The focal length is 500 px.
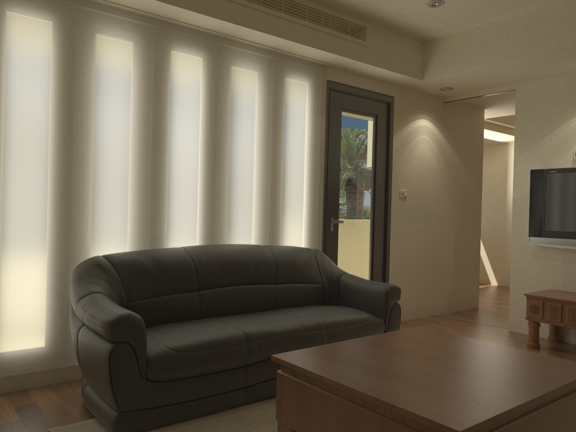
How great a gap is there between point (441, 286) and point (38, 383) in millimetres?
4452

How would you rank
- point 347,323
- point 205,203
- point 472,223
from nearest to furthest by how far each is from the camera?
point 347,323 < point 205,203 < point 472,223

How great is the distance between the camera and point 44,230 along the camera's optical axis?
10.7 ft

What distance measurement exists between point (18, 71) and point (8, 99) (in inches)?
7.4

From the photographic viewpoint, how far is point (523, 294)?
5.15m

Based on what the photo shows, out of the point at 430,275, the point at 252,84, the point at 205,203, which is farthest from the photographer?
the point at 430,275

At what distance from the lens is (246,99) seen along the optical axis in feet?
13.8

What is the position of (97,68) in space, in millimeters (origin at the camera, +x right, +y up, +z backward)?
(-1313, 1015, -3430)

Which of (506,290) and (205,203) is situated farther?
(506,290)

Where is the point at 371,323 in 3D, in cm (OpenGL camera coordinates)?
(62, -79, -369)

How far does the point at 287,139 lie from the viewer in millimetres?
4482

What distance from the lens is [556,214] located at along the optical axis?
4.80 metres

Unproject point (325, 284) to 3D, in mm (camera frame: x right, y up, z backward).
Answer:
(316, -577, -4215)

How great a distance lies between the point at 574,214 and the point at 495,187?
14.1 feet

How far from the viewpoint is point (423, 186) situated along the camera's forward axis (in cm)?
577

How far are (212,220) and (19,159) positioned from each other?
1.44 m

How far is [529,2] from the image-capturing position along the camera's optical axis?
4.18 meters

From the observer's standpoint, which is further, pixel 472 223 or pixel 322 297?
pixel 472 223

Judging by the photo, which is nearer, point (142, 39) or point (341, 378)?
point (341, 378)

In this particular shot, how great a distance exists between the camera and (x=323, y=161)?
4.76 metres

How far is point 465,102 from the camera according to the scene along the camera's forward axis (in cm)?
614

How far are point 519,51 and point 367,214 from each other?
2.06m

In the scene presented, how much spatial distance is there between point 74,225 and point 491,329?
425cm
